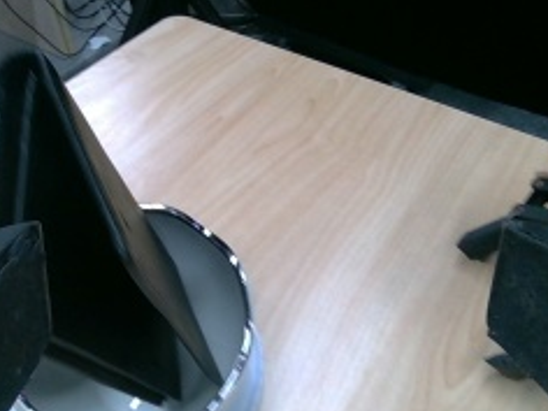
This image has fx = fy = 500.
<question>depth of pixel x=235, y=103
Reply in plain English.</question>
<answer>The depth of pixel x=235, y=103 is 51.8 centimeters.</answer>
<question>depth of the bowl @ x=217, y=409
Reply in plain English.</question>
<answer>The depth of the bowl @ x=217, y=409 is 24.1 centimeters.</answer>
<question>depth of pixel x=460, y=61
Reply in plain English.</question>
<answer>The depth of pixel x=460, y=61 is 137.0 centimeters.</answer>
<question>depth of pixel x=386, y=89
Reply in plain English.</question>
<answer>The depth of pixel x=386, y=89 is 53.7 centimeters.</answer>
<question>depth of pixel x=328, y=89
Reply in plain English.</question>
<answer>The depth of pixel x=328, y=89 is 53.6 centimeters.</answer>
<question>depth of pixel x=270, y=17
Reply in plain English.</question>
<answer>The depth of pixel x=270, y=17 is 163.8 centimeters.</answer>
